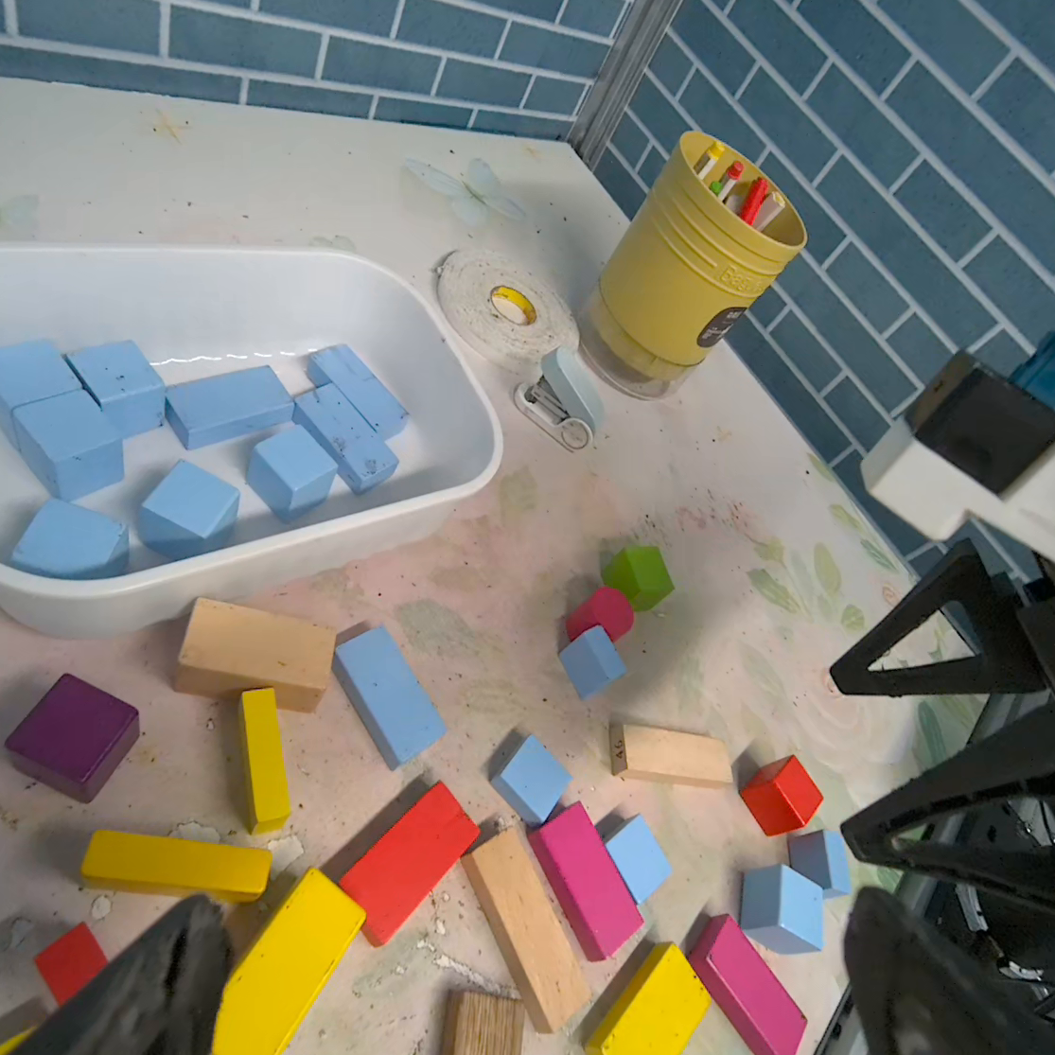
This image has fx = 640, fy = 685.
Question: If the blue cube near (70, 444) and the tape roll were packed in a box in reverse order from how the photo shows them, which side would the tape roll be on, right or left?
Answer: Left.

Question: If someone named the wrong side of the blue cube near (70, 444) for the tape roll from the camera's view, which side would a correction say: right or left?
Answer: Right.

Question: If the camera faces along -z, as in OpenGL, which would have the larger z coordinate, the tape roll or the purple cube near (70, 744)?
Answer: The purple cube.

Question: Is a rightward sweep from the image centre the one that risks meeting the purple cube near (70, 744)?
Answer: No.

